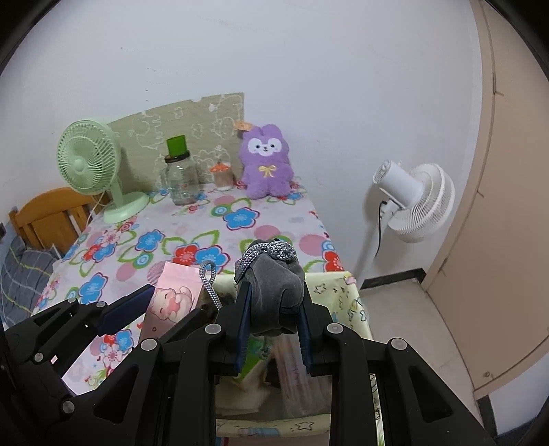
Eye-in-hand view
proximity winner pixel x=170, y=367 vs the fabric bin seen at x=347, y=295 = Pixel x=170, y=367
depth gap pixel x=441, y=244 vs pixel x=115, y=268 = 24.6 inches
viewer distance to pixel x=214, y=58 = 16.7 inches
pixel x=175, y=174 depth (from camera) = 19.3 inches
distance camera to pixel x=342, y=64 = 18.1 inches
